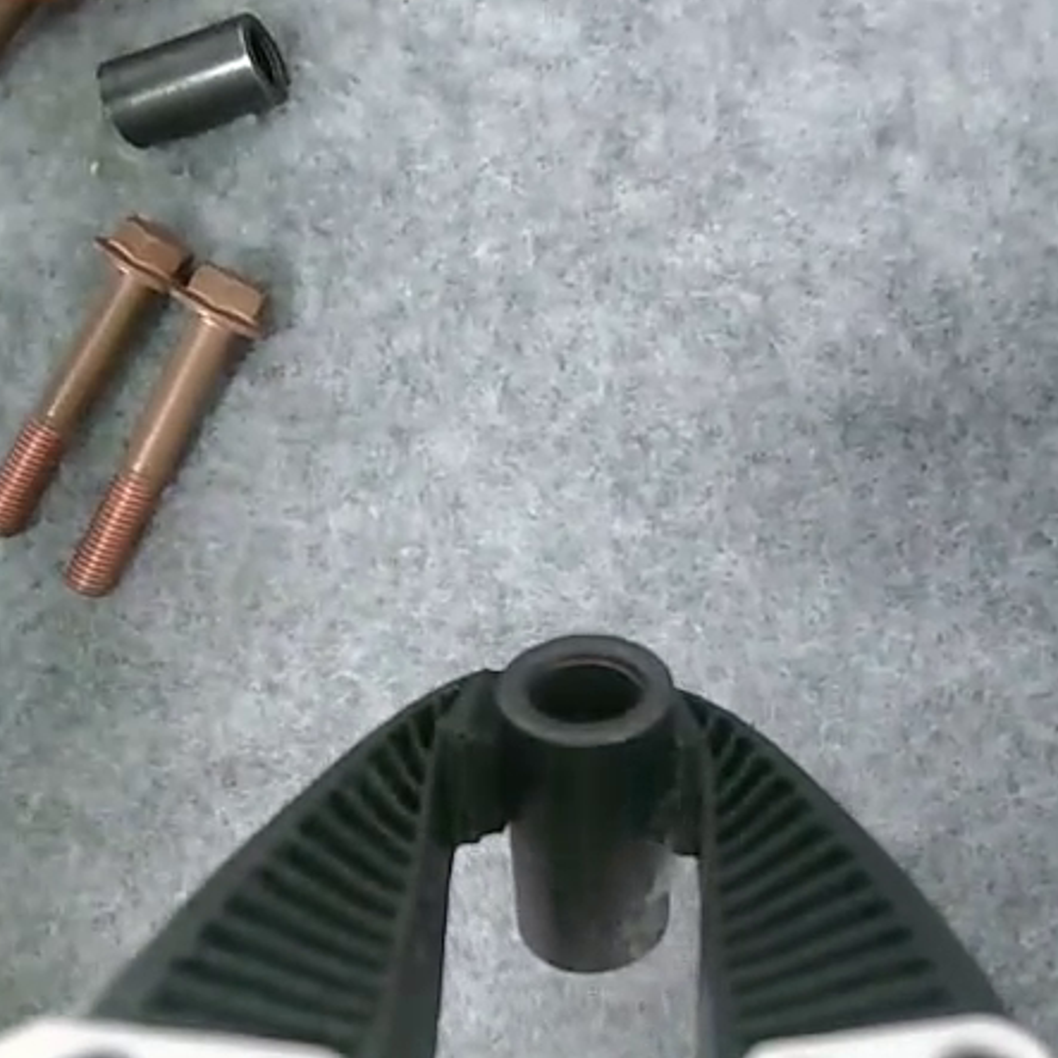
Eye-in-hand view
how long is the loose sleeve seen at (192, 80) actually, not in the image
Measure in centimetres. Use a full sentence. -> Physically, the loose sleeve seen at (192, 80) is about 3.8 cm in length.
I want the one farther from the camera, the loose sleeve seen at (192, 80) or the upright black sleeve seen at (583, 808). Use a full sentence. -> Of the loose sleeve seen at (192, 80) and the upright black sleeve seen at (583, 808), the camera is farther from the loose sleeve.
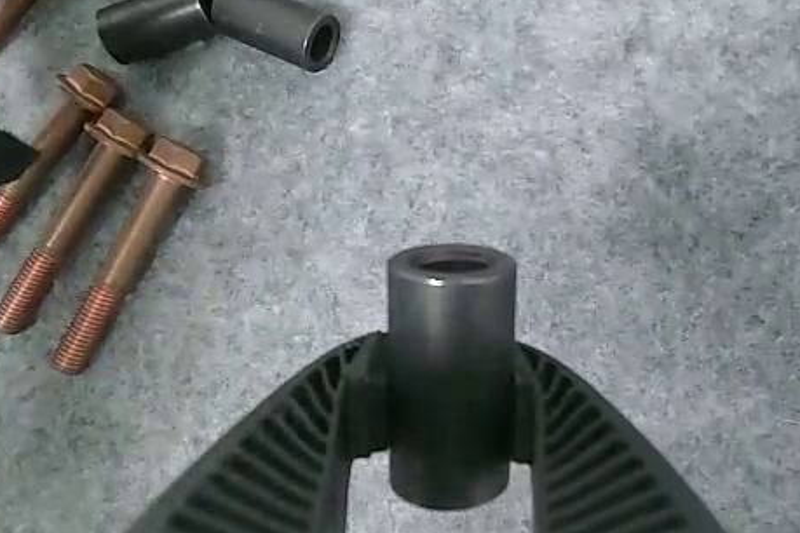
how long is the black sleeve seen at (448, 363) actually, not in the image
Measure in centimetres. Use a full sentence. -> Physically, the black sleeve seen at (448, 363) is about 4.1 cm in length.
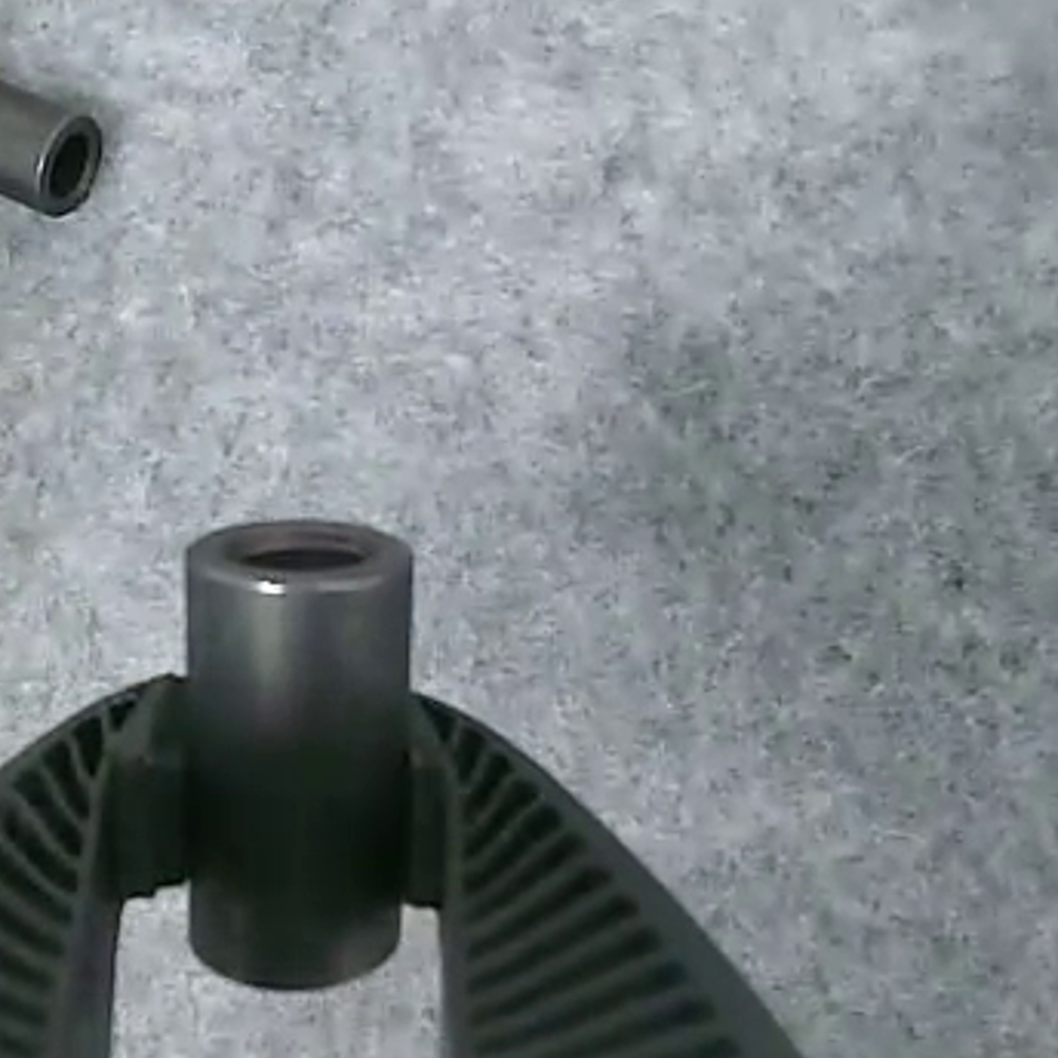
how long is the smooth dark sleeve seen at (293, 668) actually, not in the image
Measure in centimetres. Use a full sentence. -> Physically, the smooth dark sleeve seen at (293, 668) is about 4.1 cm in length.
